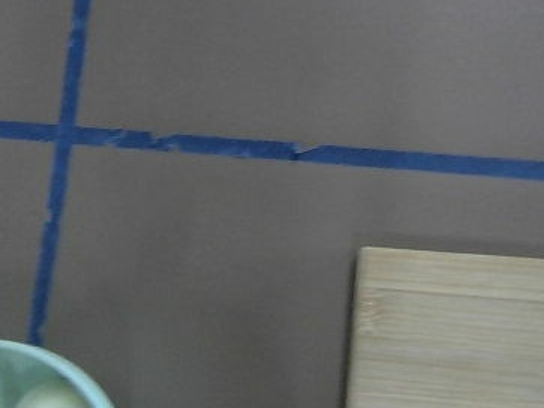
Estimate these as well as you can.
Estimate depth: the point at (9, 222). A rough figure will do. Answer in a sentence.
Judging by eye, the point at (9, 222) is 380 millimeters from the camera.
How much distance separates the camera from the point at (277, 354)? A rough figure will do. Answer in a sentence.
Seen from the camera, the point at (277, 354) lies at a depth of 364 millimeters.
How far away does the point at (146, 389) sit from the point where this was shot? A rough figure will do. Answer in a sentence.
The depth of the point at (146, 389) is 370 millimeters.
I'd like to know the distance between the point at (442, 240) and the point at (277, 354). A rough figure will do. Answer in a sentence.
The 3D distance between the point at (442, 240) and the point at (277, 354) comes to 103 millimeters.
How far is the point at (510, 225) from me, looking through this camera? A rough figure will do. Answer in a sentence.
The point at (510, 225) is at a depth of 354 millimeters.
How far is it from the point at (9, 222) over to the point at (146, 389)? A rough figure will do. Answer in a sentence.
The Euclidean distance from the point at (9, 222) to the point at (146, 389) measures 116 millimeters.
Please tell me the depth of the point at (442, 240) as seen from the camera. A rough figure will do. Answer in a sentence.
The distance between the lens and the point at (442, 240) is 357 millimeters.
